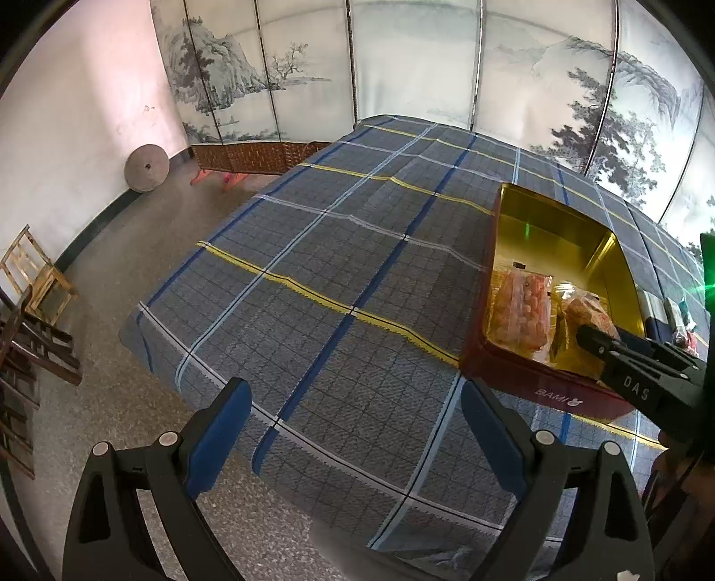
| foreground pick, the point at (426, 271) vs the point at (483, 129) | the point at (426, 271) |
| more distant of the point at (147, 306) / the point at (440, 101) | the point at (440, 101) |
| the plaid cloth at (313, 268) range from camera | 26.4 cm |
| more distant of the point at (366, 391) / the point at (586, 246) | the point at (586, 246) |
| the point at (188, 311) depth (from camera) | 23.9 cm |
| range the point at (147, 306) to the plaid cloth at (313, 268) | 19.8 cm |
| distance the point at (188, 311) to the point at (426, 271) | 23.8 cm |
